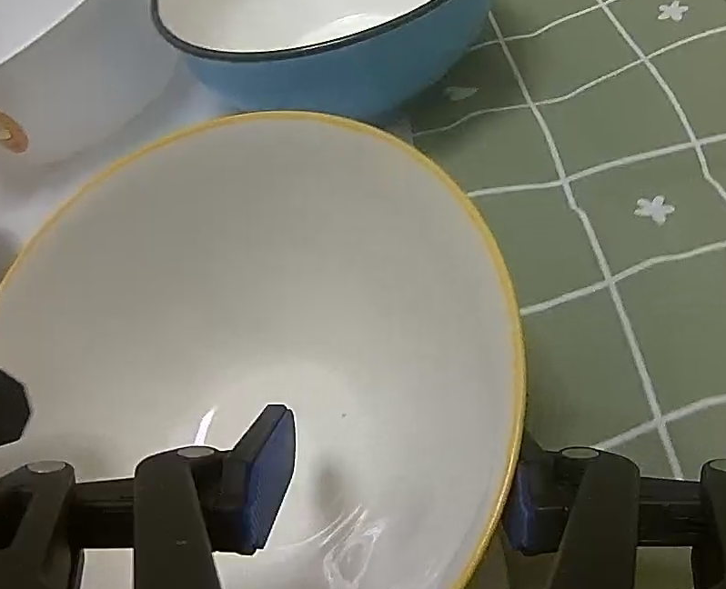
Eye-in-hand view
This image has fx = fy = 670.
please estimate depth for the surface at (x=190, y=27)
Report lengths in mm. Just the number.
259

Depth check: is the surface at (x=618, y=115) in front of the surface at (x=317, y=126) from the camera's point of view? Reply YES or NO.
NO

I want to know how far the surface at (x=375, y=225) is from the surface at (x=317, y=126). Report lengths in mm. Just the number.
26

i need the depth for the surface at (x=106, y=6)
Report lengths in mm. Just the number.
253

